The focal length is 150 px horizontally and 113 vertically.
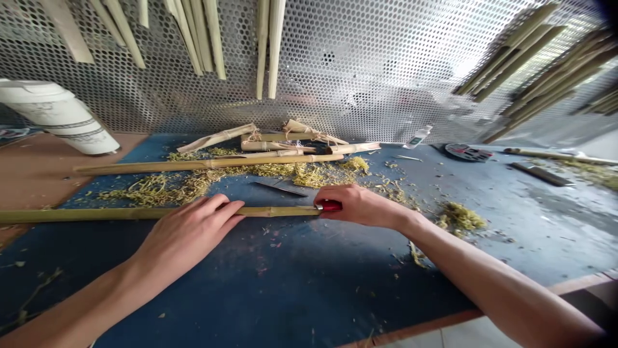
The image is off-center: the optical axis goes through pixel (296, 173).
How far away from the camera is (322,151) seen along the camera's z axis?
51.5 centimetres

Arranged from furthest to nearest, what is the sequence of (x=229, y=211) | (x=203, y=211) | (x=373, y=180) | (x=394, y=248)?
(x=373, y=180) → (x=394, y=248) → (x=229, y=211) → (x=203, y=211)

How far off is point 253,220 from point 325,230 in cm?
13.6

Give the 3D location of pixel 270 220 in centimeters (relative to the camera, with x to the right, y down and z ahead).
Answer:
(-4.8, 11.6, 28.2)

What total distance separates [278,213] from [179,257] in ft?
0.495

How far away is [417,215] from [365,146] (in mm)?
367

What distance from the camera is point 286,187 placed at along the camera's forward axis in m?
0.357

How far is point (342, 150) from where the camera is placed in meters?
0.488

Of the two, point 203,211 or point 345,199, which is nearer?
point 203,211

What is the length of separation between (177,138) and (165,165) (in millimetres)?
208

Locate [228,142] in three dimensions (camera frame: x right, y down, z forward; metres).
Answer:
(-0.220, -0.133, 0.491)

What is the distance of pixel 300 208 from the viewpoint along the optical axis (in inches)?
11.36

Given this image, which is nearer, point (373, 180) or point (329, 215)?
point (329, 215)

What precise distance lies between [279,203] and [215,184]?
6.06 inches

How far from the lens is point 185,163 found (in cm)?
34.2

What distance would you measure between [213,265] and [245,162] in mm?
273

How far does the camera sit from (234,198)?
317 mm

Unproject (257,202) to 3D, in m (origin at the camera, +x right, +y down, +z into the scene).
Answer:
(-0.083, 0.079, 0.319)

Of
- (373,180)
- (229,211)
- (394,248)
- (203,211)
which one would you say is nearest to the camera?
(203,211)

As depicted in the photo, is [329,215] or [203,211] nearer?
[203,211]

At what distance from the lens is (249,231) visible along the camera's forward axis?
0.861 feet

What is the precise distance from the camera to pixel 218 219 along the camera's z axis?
0.210 metres

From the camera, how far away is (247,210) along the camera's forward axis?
0.271 metres
